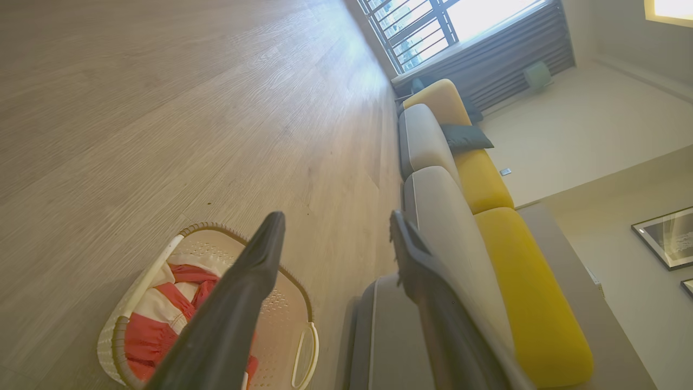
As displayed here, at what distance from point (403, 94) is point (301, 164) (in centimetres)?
331.4

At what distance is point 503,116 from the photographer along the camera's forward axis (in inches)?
145.22

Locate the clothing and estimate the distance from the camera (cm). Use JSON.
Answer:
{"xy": [151, 336], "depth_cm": 35.1}

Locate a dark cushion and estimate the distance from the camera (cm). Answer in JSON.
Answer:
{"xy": [465, 136], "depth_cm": 284.6}

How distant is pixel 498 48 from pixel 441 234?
3503mm

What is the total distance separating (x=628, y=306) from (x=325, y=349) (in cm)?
268.3

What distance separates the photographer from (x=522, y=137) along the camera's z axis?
3.175m

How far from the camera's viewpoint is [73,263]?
0.370m

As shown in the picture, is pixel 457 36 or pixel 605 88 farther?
pixel 457 36

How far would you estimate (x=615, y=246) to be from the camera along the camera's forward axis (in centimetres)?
228.3

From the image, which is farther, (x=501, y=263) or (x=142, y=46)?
(x=501, y=263)

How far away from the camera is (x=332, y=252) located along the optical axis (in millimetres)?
927

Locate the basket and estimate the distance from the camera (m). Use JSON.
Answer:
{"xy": [292, 314], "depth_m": 0.523}

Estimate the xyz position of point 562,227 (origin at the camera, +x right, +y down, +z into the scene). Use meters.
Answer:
(2.248, 0.418, 2.644)

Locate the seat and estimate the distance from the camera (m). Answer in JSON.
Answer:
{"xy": [444, 216], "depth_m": 1.517}

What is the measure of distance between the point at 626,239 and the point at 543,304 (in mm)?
1610

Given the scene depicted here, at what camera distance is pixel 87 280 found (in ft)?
1.234

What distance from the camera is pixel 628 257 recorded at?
7.139 ft

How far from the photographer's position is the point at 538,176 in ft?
8.642

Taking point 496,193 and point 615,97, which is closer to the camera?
point 496,193

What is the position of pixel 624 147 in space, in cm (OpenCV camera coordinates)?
(270.1, -38.1, 240.4)
